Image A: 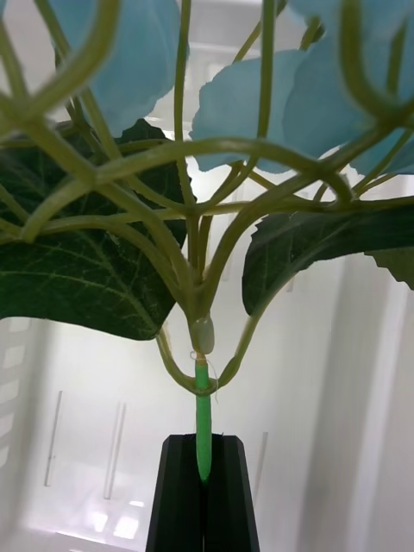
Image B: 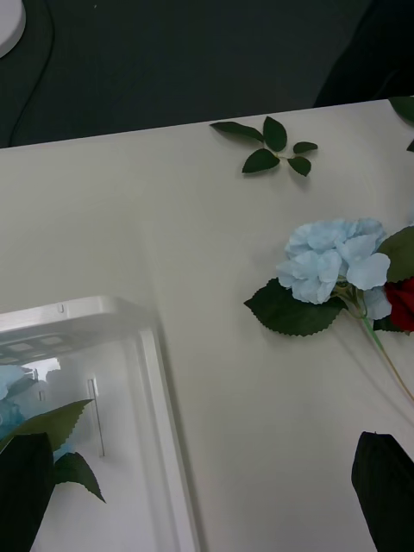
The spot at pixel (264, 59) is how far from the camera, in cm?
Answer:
149.6
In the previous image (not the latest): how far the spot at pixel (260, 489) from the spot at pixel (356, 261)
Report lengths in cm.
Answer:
18.4
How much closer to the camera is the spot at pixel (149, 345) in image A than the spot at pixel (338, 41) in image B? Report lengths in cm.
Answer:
133.3
